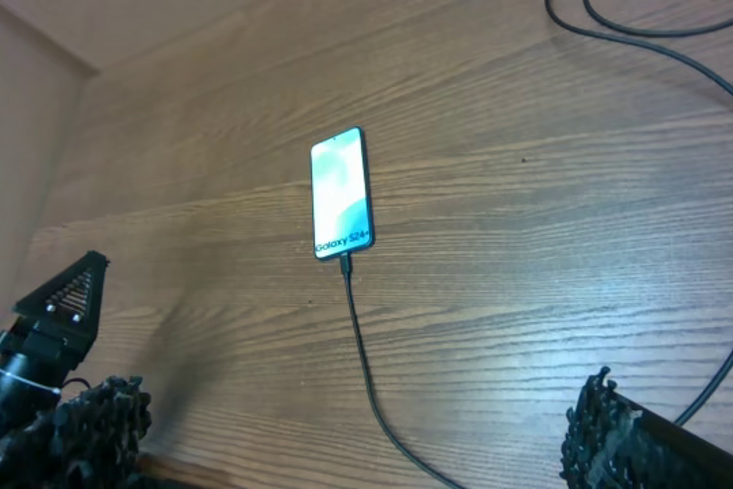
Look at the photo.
How should I move, left or right, to get my gripper in line with the phone at (344, 235)? Left
Along the line the hand is pointing, how far ahead of the fingertips does the phone at (344, 235) lie? (in mm) 384 mm
